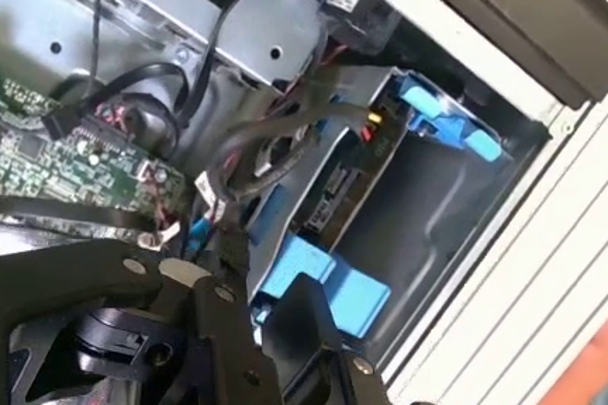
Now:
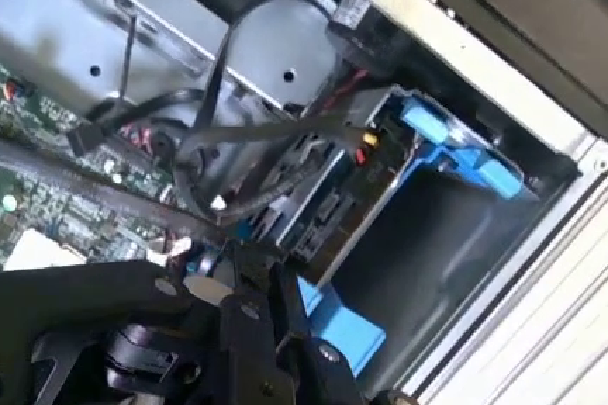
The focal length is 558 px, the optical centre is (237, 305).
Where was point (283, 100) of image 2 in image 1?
[271, 77]
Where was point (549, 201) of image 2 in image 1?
[524, 161]
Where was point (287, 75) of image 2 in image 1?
[274, 52]
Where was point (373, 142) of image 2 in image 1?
[378, 120]
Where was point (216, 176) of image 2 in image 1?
[187, 146]
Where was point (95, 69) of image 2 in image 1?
[55, 46]
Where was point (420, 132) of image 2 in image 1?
[414, 107]
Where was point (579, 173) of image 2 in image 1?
[549, 136]
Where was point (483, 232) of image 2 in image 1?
[460, 189]
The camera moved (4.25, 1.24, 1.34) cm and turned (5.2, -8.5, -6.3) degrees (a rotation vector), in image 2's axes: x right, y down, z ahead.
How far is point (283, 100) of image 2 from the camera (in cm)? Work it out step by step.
Same point in image 1: (271, 77)
Lens distortion: small
Without the rotation = (271, 77) rotated by (-5.2, 8.5, 6.3) degrees = (375, 139)
Disparity in x = 375 - 283 = 92 px
Pixels from centre = 375 - 237 = 138 px
Depth = (focal length · move right - pixels from centre · move ahead) / disparity = (558 · 4.25 - 138 · 1.34) / 92 = (2371.5 - 184.92) / 92 = 2186.58 / 92 = 23.8 cm
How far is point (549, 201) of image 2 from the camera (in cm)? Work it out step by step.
Same point in image 1: (524, 161)
Lens distortion: small
Without the rotation = (524, 161) rotated by (-5.2, 8.5, 6.3) degrees = (645, 242)
Disparity in x = 645 - 549 = 96 px
Pixels from centre = 645 - 237 = 408 px
Depth = (focal length · move right - pixels from centre · move ahead) / disparity = (558 · 4.25 - 408 · 1.34) / 96 = (2371.5 - 546.72) / 96 = 1824.78 / 96 = 19.0 cm
